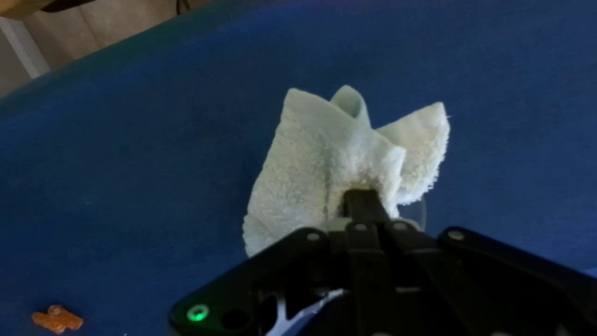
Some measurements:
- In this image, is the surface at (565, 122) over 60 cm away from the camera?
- no
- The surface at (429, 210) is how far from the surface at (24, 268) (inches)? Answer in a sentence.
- distance from the surface at (24, 268) to the surface at (429, 210) is roughly 13.9 in
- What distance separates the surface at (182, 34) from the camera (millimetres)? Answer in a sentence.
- Relative to the camera, the surface at (182, 34) sits at a depth of 264 mm.
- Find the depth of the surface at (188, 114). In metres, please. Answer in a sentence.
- In camera coordinates, the surface at (188, 114) has a depth of 0.276 m.
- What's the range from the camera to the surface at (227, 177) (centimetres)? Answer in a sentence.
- The camera is separated from the surface at (227, 177) by 28.6 cm.
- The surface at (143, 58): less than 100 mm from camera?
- no
